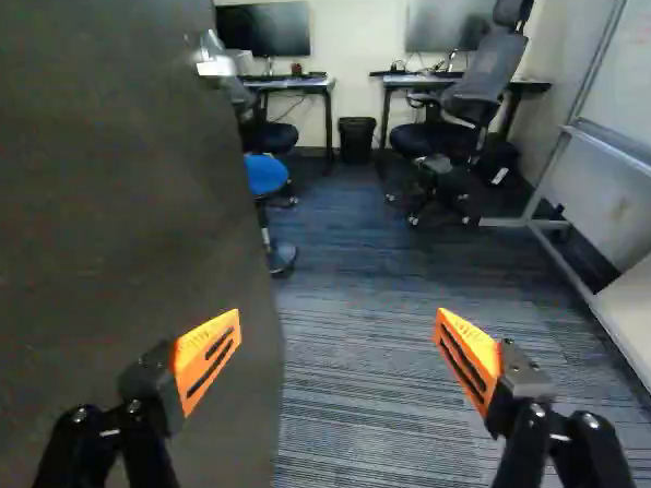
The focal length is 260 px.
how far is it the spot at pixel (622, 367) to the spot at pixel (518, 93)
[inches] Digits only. 88.0
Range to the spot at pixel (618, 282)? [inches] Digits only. 42.4
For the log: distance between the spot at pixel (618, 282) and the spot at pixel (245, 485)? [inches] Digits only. 63.2
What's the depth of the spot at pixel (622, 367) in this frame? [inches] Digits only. 37.6
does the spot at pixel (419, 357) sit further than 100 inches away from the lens No
